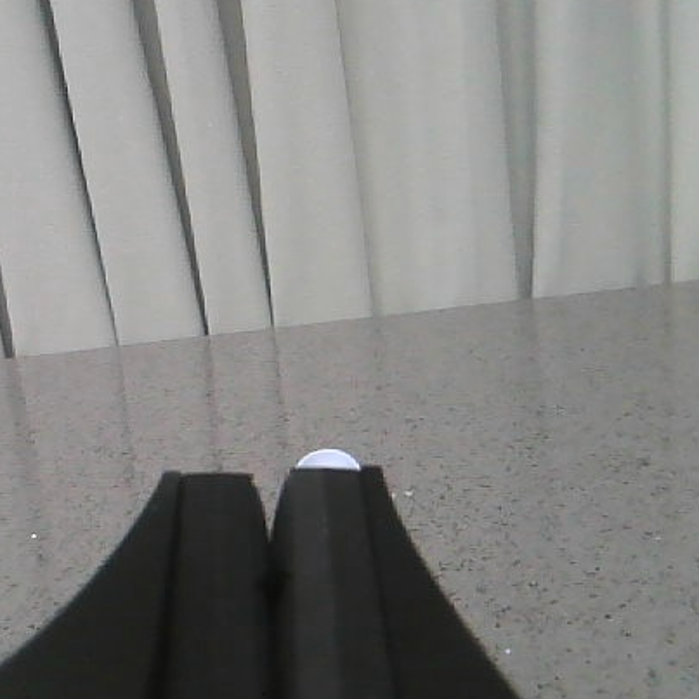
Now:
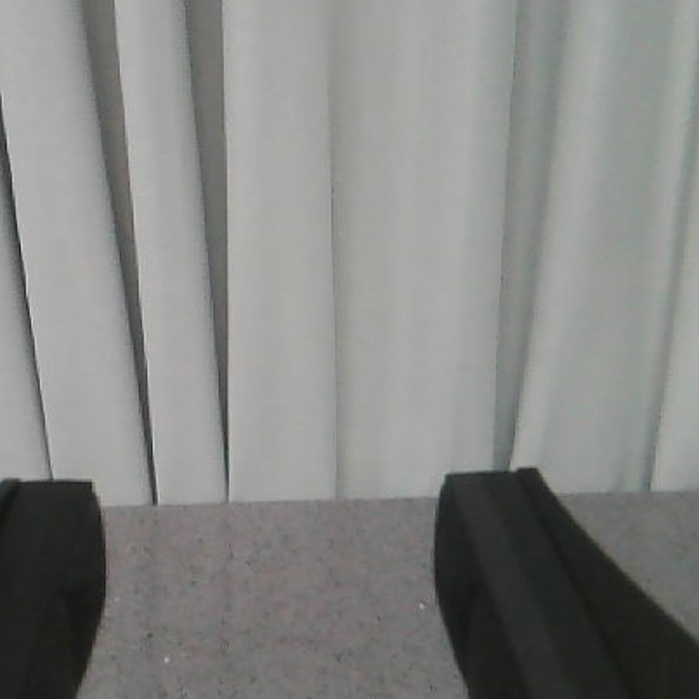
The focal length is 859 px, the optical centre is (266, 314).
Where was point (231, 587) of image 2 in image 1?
[281, 371]
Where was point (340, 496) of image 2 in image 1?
[377, 314]
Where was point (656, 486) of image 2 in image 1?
[676, 277]
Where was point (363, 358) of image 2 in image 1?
[384, 184]
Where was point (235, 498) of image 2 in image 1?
[280, 324]
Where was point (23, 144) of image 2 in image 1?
[61, 1]
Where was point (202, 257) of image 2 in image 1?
[227, 93]
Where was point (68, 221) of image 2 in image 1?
[106, 69]
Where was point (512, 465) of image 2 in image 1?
[535, 270]
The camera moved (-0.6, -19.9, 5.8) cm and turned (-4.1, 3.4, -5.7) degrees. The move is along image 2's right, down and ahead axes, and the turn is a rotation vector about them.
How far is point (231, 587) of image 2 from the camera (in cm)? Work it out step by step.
Match in image 1: (281, 371)
Lens distortion: small
With the camera's turn undone = (281, 371) rotated by (4.1, -3.4, 5.7) degrees = (227, 308)
Disparity in y = 308 - 587 = -279 px
Pixels from centre = 308 - 314 = -6 px
Depth = (focal length * move down - pixels from centre * move ahead) / disparity = (859 * (-19.9) - (-6) * 5.8) / (-279) = (-17094.1 - (-34.8)) / (-279) = -17059.3 / (-279) = 61.1 cm
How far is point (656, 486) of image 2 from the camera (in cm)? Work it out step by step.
Match in image 1: (676, 277)
Lens distortion: small
With the camera's turn undone = (676, 277) rotated by (4.1, -3.4, 5.7) degrees = (621, 255)
Disparity in y = 255 - 486 = -231 px
Pixels from centre = 255 - 314 = -59 px
Depth = (focal length * move down - pixels from centre * move ahead) / disparity = (859 * (-19.9) - (-59) * 5.8) / (-231) = (-17094.1 - (-342.2)) / (-231) = -16751.9 / (-231) = 72.5 cm
